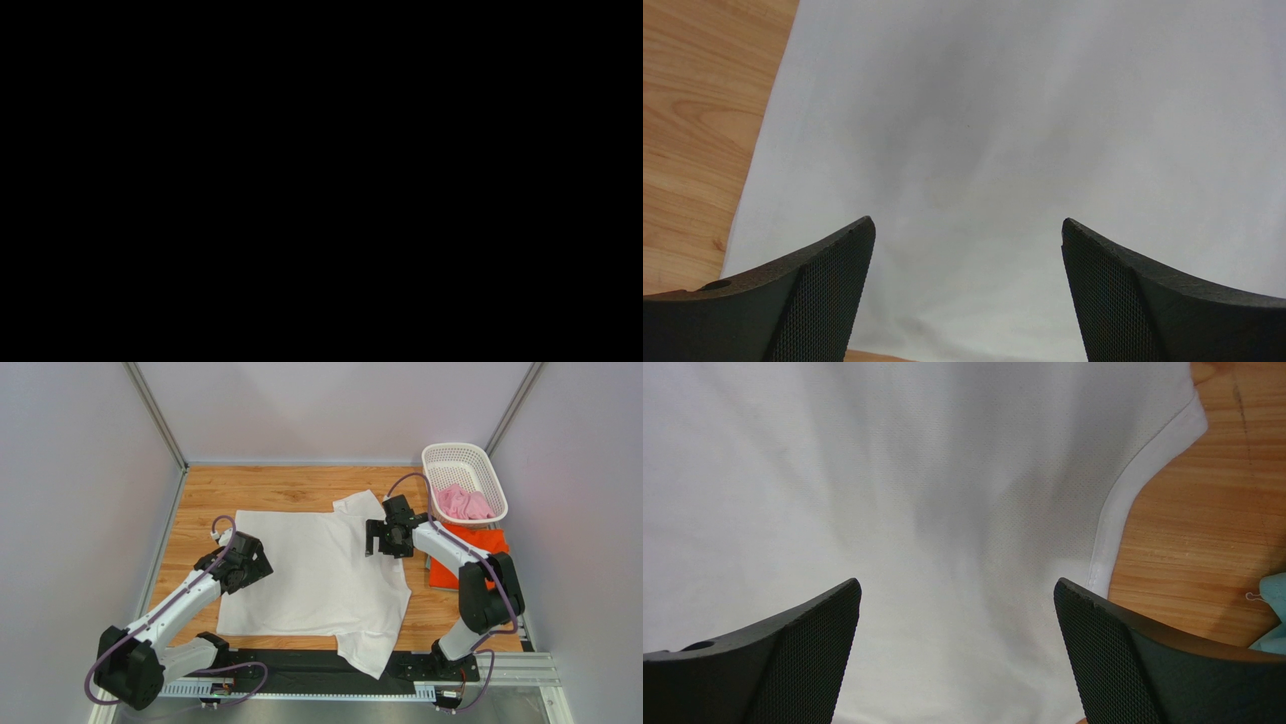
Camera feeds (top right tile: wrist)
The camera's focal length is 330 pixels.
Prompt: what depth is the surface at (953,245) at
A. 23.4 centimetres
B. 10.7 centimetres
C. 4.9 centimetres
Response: A.

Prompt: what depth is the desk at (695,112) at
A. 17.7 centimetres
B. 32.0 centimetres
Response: A.

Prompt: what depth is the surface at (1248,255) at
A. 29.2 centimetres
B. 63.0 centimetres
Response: A.

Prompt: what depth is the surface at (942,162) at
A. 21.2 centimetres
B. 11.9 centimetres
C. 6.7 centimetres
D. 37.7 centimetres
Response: A.

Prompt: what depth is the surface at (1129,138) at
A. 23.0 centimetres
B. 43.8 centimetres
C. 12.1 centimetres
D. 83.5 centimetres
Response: A.

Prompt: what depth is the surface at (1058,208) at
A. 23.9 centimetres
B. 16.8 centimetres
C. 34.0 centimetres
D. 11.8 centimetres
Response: A.

